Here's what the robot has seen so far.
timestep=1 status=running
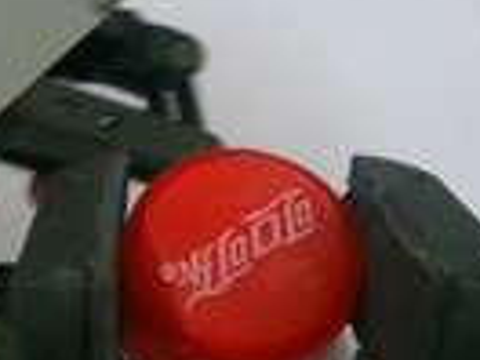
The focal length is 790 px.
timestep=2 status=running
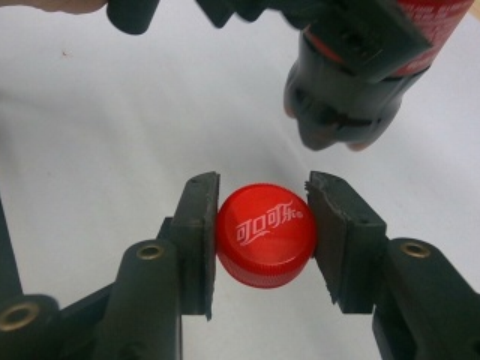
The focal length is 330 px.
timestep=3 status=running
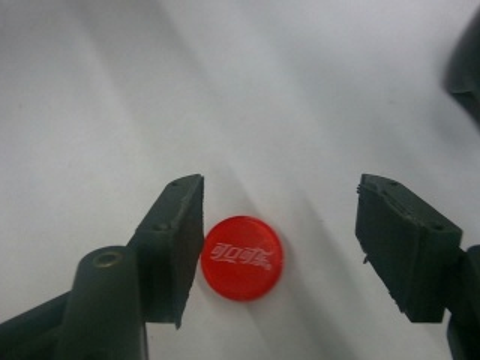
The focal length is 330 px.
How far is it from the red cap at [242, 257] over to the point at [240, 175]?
About 3.3 cm.
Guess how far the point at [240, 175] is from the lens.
Roughly 13.2 cm from the viewpoint.
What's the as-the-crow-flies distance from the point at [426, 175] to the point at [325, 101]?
My estimate is 5.0 cm.
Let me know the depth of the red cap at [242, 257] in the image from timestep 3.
The camera is 11.7 cm from the red cap at [242, 257] in the image from timestep 3.
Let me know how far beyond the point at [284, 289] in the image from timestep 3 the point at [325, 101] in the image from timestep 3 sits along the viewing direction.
It's 2.2 cm farther away.
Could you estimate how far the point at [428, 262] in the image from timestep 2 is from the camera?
It's about 6.8 cm away.
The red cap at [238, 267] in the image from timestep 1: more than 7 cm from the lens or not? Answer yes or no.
Yes
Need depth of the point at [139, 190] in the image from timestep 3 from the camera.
It's roughly 13.4 cm from the lens.
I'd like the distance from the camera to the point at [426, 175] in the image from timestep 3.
About 12.3 cm from the camera.
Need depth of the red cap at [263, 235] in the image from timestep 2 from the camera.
About 9.1 cm.
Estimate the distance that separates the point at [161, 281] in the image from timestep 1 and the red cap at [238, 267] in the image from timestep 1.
About 0.9 cm apart.
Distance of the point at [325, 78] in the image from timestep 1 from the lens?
Roughly 34.5 cm.
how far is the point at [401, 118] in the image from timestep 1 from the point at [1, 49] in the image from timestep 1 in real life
Somewhere around 26.1 cm.
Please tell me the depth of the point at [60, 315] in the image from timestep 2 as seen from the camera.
Roughly 6.0 cm from the viewpoint.
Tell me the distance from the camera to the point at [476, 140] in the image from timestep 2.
About 28.2 cm from the camera.
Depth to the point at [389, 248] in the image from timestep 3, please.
Approximately 7.9 cm.
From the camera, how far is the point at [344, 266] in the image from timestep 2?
8.0 cm.
